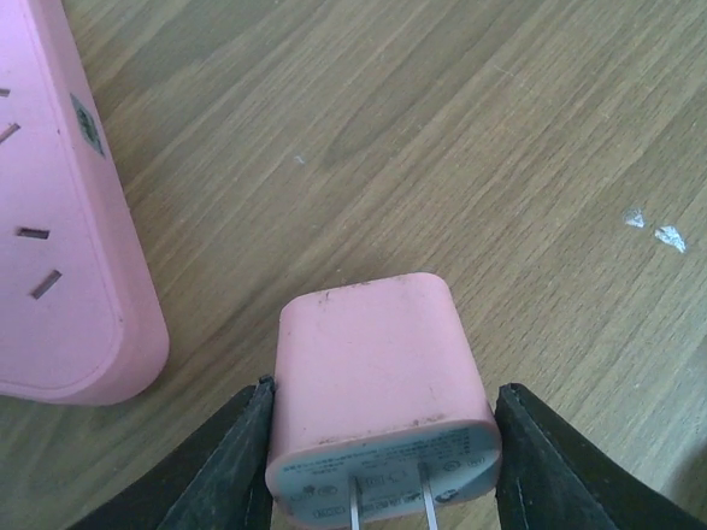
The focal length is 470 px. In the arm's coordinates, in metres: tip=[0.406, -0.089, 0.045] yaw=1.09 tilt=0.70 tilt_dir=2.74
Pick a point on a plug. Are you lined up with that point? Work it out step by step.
Plug: pixel (387, 433)
Spot straight below the gripper: (387, 415)
Offset right in the picture: about 0.001 m
Offset up in the picture: about -0.002 m
Picture right, in the arm's axes = (cos(yaw), sin(yaw)) = (cos(1.09), sin(1.09)) = (0.462, 0.887)
Picture up, in the arm's axes = (-sin(yaw), cos(yaw)) = (-0.887, 0.462)
Move = offset right * picture right + offset up * picture up = 0.001 * (0.462, 0.887) + (-0.002) * (-0.887, 0.462) = (0.002, 0.000) m
New position = tip + move = (0.406, -0.089) + (0.002, 0.000) = (0.408, -0.089) m
Length of the move = sqrt(0.002^2 + 0.000^2) = 0.002 m
Lined up (within 0.02 m)? 0.002 < 0.02, so yes
